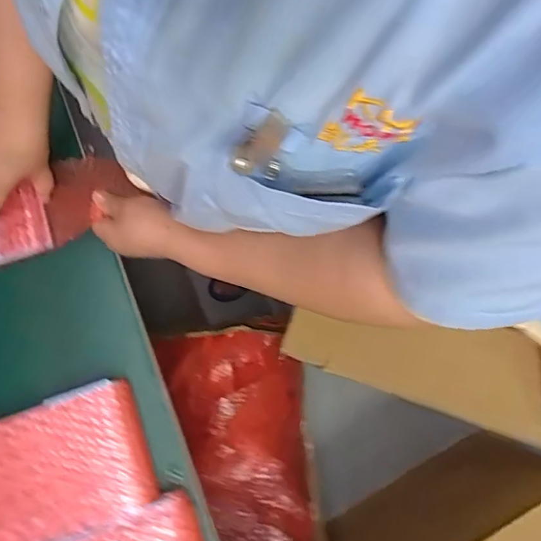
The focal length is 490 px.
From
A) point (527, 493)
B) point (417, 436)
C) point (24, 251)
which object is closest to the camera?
point (24, 251)

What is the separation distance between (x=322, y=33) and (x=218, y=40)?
41 millimetres

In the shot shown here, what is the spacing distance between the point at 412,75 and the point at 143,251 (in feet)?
1.135

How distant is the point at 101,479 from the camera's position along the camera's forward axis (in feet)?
1.565

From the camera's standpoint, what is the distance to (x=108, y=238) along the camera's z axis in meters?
0.474

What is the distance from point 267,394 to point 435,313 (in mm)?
780

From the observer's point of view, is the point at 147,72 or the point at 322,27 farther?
the point at 147,72

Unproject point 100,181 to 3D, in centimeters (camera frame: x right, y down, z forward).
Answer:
(-19.0, -10.0, 52.1)

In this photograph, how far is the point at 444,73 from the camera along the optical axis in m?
0.152

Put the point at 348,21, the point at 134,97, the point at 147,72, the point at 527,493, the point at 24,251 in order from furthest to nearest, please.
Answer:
the point at 527,493
the point at 24,251
the point at 134,97
the point at 147,72
the point at 348,21

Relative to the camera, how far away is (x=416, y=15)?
5.74 inches

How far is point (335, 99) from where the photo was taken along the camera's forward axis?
17.8cm

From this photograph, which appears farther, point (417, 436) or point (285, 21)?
point (417, 436)

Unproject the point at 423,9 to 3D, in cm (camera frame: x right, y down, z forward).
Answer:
(4.5, -7.7, 14.4)

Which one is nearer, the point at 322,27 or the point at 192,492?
the point at 322,27

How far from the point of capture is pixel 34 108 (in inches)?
16.97

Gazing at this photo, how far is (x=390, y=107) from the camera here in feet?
0.557

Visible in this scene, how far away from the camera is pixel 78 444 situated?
47.4cm

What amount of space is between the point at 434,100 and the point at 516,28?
32 millimetres

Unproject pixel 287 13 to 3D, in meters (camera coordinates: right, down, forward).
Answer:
(0.006, -0.088, 0.161)

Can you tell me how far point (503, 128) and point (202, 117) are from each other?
11.5cm

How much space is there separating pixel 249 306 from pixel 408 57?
1106 mm

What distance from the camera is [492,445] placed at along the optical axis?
1.124m
